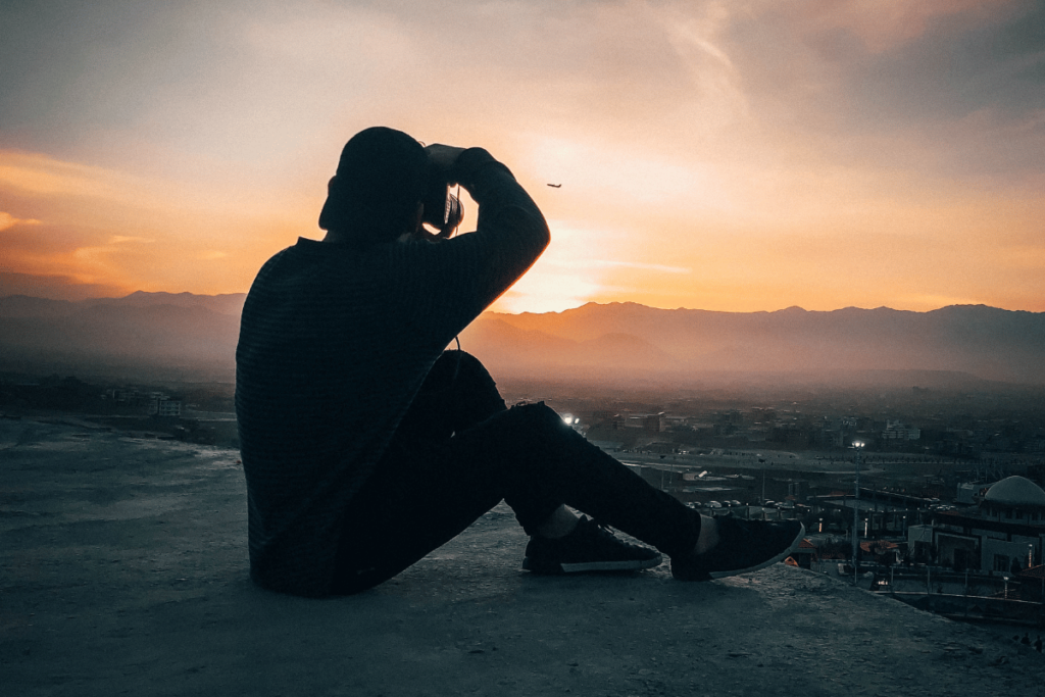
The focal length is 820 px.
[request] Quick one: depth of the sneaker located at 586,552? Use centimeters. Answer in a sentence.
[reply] The sneaker located at 586,552 lies at roughly 184.1 centimeters from the camera.
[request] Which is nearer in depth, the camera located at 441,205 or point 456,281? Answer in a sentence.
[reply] Between the camera located at 441,205 and point 456,281, the one more in the foreground is point 456,281.
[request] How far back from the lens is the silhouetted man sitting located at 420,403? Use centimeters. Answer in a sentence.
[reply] In this image, the depth of the silhouetted man sitting located at 420,403 is roughly 174.6 centimeters.
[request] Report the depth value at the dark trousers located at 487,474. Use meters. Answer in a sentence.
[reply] The camera is separated from the dark trousers located at 487,474 by 1.676 meters.
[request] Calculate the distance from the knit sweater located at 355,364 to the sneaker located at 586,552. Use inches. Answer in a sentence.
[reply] The sneaker located at 586,552 lies at a distance from the knit sweater located at 355,364 of about 27.5 inches.
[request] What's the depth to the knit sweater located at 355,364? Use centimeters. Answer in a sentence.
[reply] Along the camera's viewing axis, the knit sweater located at 355,364 is 152.6 centimeters out.
